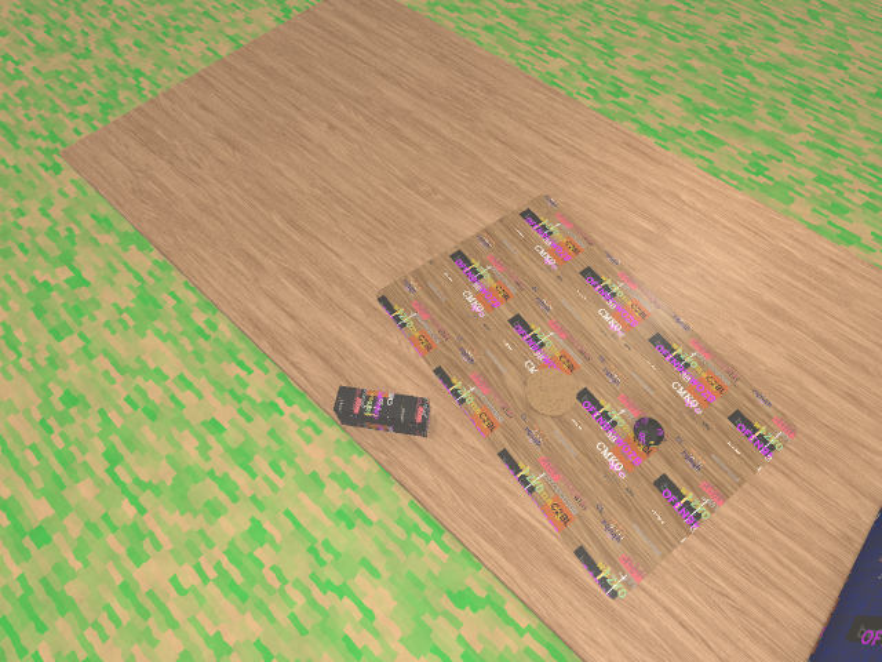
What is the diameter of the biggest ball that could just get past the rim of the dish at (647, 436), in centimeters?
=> about 4.8 cm
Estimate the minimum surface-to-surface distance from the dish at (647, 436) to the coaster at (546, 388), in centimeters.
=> about 10.2 cm
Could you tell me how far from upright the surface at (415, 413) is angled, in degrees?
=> about 89 degrees
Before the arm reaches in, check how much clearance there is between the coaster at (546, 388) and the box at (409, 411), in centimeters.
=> about 16.9 cm
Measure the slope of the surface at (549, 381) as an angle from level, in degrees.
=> about 0 degrees
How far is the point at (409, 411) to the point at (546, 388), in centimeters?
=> about 25.6 cm
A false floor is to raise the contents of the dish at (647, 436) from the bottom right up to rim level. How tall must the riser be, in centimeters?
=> about 0.8 cm
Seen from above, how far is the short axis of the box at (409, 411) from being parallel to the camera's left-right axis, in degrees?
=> about 82 degrees
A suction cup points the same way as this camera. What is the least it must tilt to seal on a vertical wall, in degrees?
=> about 63 degrees
